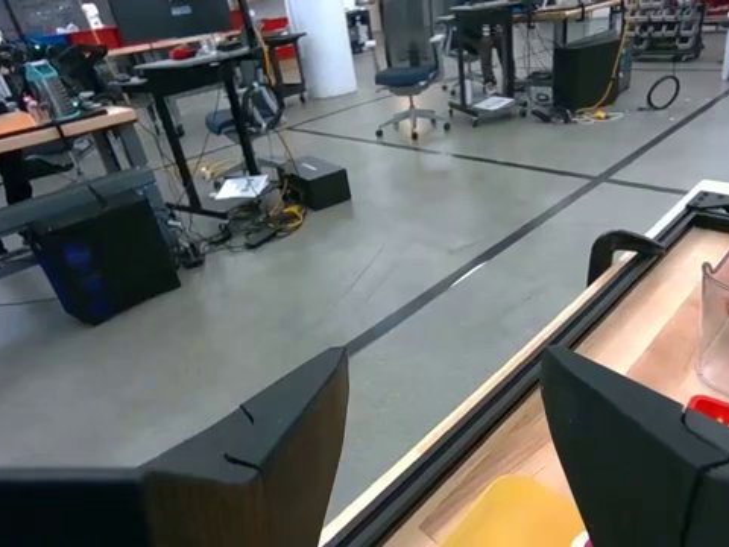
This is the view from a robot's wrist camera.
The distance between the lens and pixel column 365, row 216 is two hundred ninety-five centimetres.
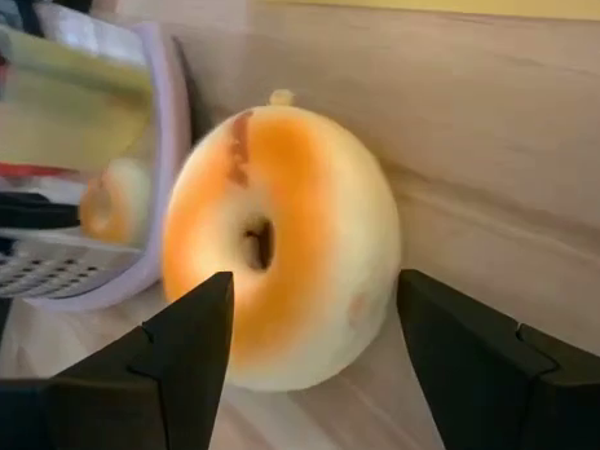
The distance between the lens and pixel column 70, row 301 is seventeen centimetres.
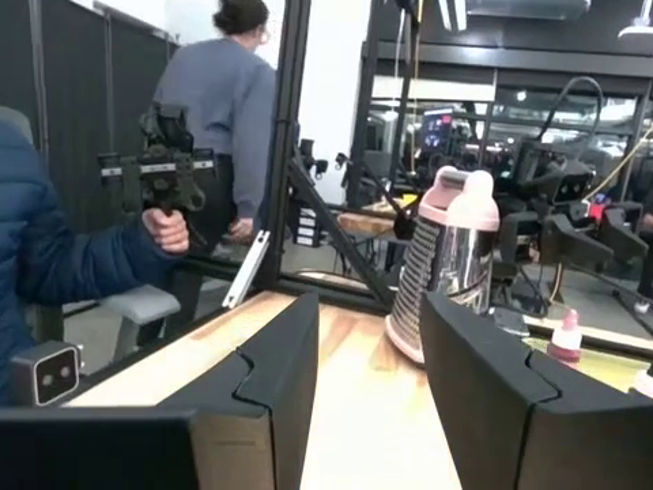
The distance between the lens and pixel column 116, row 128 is two hundred ninety-nine centimetres.
